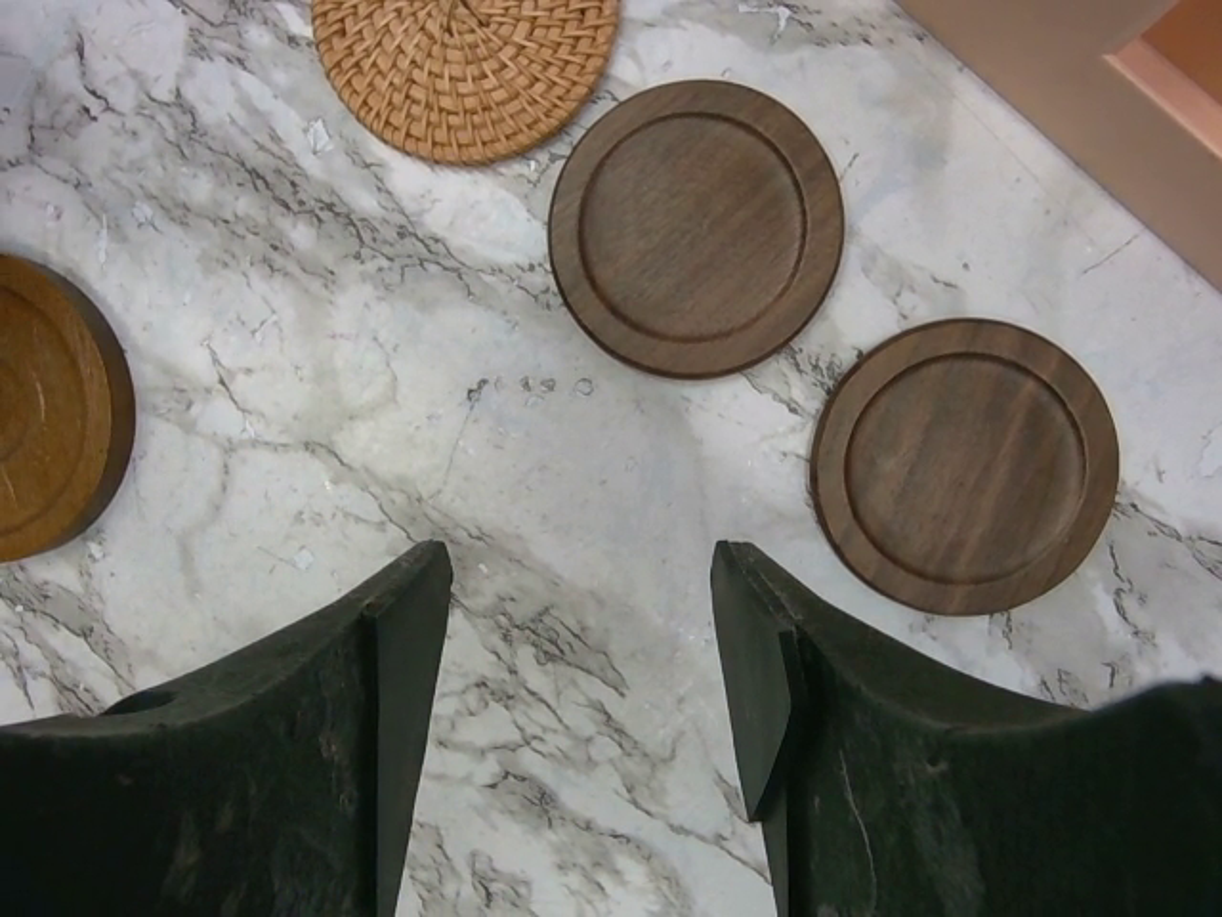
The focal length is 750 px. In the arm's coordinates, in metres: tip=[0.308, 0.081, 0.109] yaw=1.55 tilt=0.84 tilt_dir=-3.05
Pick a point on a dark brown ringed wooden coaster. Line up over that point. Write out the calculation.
Dark brown ringed wooden coaster: at (65, 381)
Going straight down, the gripper lands at: (623, 505)
Error right in the image ≈ -0.190 m
Error up in the image ≈ 0.042 m
Image right, in the arm's axes = (cos(yaw), sin(yaw)) = (cos(1.55), sin(1.55)) = (0.021, 1.000)
Image up, in the arm's axes = (-sin(yaw), cos(yaw)) = (-1.000, 0.021)
Move = error right × image right + error up × image up = -0.190 × (0.021, 1.000) + 0.042 × (-1.000, 0.021) = (-0.046, -0.189) m
Target = tip + move = (0.308, 0.081) + (-0.046, -0.189) = (0.262, -0.108) m
Distance to move = √((-0.046)² + (-0.189)²) = 0.195 m
Already lined up (within 0.02 m)? 0.195 ≥ 0.02, so no
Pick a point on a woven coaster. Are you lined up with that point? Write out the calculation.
Woven coaster: at (461, 81)
Going straight down, the gripper lands at: (623, 505)
Error right in the image ≈ -0.051 m
Error up in the image ≈ 0.135 m
Image right, in the arm's axes = (cos(yaw), sin(yaw)) = (cos(1.55), sin(1.55)) = (0.021, 1.000)
Image up, in the arm's axes = (-sin(yaw), cos(yaw)) = (-1.000, 0.021)
Move = error right × image right + error up × image up = -0.051 × (0.021, 1.000) + 0.135 × (-1.000, 0.021) = (-0.136, -0.048) m
Target = tip + move = (0.308, 0.081) + (-0.136, -0.048) = (0.172, 0.033) m
Distance to move = √((-0.136)² + (-0.048)²) = 0.144 m
Lined up (within 0.02 m)? 0.144 ≥ 0.02, so no
